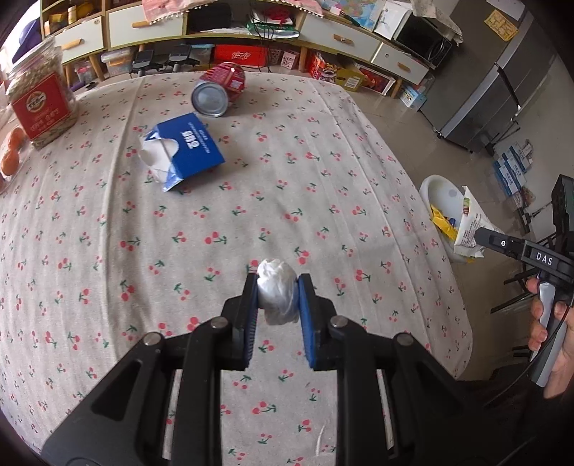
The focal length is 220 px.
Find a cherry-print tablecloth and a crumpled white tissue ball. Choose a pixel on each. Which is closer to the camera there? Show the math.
Cherry-print tablecloth: pixel (251, 201), depth: about 21.1 cm
Crumpled white tissue ball: pixel (277, 292), depth: about 10.7 cm
Compare the depths: 10.7 < 21.1
Closer: crumpled white tissue ball
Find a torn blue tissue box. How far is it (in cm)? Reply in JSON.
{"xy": [187, 147], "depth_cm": 19.8}
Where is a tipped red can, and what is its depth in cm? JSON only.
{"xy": [219, 90], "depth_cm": 22.1}
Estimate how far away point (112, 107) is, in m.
0.217
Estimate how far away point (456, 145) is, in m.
1.350
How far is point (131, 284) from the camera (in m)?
0.148
